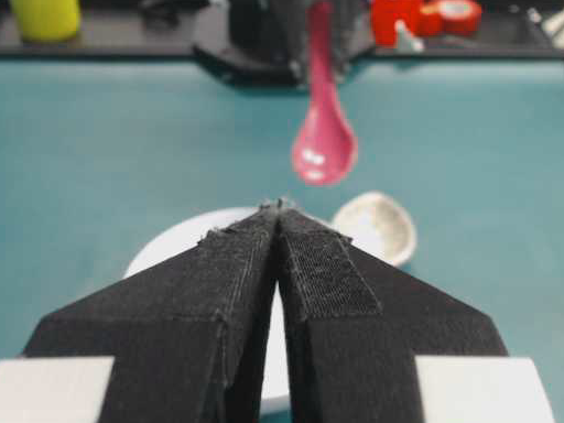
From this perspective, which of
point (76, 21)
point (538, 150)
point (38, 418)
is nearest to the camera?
point (38, 418)

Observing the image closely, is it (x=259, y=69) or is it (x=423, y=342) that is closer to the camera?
(x=423, y=342)

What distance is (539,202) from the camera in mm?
571

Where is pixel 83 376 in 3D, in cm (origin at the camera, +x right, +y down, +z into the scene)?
(-1.6, 1.4, 5.8)

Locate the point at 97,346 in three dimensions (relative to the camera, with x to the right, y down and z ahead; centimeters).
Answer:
(-1.6, 1.2, 6.1)

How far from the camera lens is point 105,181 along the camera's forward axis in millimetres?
590

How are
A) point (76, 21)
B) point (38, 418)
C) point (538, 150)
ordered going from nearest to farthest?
point (38, 418) → point (538, 150) → point (76, 21)

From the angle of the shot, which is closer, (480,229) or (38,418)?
(38,418)

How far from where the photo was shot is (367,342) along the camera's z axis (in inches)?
2.43

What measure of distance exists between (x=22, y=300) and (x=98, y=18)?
1.553 feet

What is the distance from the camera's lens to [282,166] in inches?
23.91

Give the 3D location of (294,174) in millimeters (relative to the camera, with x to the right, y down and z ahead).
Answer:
(11, -31, 595)

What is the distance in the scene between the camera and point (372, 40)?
751 millimetres

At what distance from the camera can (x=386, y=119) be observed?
0.666m

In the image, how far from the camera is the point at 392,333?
63 millimetres

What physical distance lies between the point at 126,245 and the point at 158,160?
0.357ft

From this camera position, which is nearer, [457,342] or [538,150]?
[457,342]

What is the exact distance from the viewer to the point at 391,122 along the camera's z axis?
0.661m

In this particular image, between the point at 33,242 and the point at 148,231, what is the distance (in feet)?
0.285

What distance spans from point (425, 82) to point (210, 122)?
22.8 centimetres

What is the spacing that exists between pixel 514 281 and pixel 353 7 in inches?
10.18

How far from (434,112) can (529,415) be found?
0.642 metres

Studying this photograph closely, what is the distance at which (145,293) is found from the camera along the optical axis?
7.1cm
